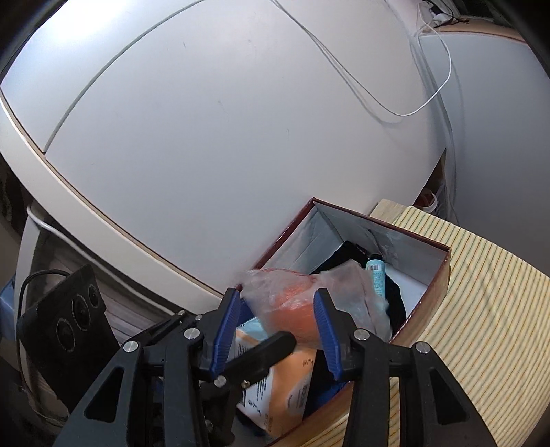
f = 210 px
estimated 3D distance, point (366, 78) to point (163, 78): 28.4 centimeters
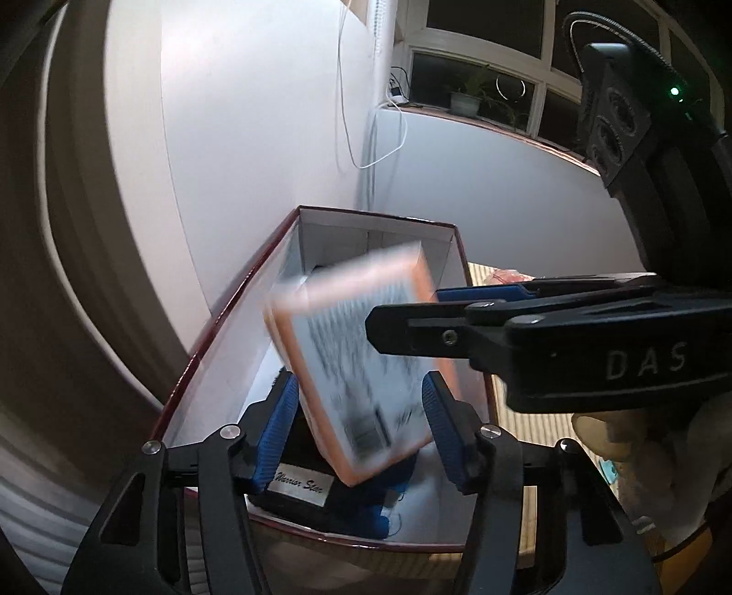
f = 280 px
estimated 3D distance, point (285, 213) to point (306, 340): 22.2 centimeters
